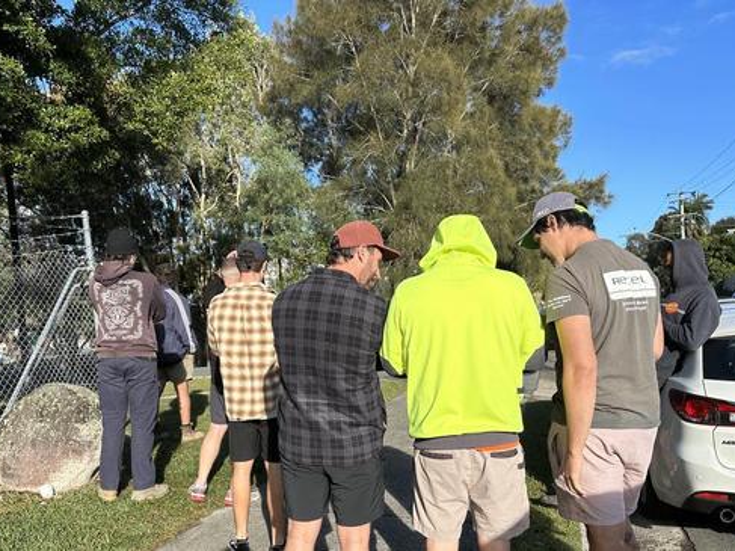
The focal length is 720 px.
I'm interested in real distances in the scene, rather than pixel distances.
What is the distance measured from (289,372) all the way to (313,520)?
692 millimetres

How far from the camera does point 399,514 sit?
5.16 m

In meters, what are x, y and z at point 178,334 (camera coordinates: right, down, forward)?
(-1.97, 0.61, 7.45)

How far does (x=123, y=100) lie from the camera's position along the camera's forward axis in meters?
10.7

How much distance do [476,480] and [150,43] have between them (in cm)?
980

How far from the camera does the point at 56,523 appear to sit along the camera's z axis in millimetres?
4938

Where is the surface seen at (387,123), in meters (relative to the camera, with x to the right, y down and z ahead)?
(0.82, -6.37, 29.99)

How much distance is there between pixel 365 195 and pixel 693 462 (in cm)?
2678

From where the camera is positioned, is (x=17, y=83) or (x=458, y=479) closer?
(x=458, y=479)

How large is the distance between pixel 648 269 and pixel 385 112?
89.6ft

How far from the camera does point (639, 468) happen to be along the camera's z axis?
324cm

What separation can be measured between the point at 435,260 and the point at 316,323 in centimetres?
58

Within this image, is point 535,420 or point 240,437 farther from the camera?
point 535,420

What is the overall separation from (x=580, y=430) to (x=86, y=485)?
4.51m

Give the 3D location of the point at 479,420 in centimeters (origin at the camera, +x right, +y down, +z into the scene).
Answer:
(45, 58, 289)

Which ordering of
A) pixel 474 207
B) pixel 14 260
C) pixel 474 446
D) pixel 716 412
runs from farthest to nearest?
1. pixel 474 207
2. pixel 14 260
3. pixel 716 412
4. pixel 474 446

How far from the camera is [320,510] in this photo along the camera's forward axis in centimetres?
327

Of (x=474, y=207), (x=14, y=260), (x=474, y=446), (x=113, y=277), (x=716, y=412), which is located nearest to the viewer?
(x=474, y=446)

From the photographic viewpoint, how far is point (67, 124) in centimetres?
940

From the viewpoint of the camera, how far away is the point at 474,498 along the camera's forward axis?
295cm

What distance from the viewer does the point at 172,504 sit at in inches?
213

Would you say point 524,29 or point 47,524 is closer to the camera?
point 47,524

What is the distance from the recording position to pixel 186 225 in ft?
98.2
